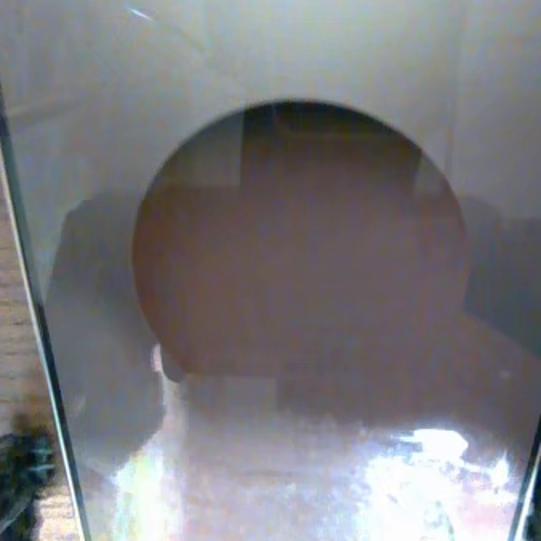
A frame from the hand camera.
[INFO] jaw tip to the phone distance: 5.6 centimetres.
